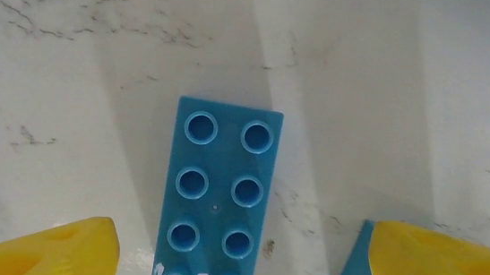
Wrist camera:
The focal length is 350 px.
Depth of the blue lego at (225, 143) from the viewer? 10.2 centimetres
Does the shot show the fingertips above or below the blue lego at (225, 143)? below
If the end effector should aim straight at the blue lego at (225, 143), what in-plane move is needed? left by 0.6 centimetres / up by 1.9 centimetres
